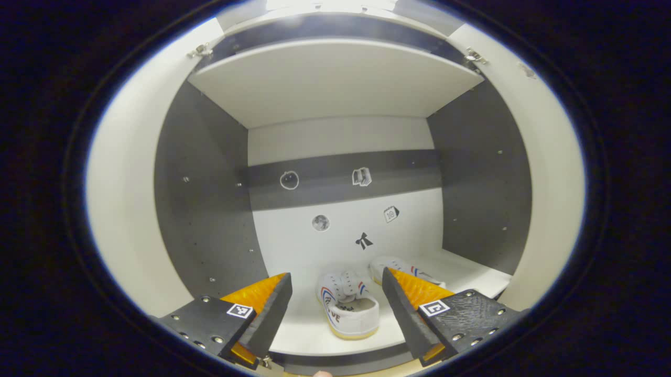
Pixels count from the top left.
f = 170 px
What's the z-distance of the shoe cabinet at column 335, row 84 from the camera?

Approximately 264 mm.

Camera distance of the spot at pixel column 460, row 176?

About 344 mm.

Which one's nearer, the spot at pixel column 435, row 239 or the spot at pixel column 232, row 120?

The spot at pixel column 232, row 120 is nearer the lens.

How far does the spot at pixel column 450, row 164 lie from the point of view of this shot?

Looks like 379 mm.

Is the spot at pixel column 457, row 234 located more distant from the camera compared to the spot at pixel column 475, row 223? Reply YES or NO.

YES.

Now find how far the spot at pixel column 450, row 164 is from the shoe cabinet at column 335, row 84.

It's about 369 mm.

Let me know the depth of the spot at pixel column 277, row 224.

Close to 398 mm.

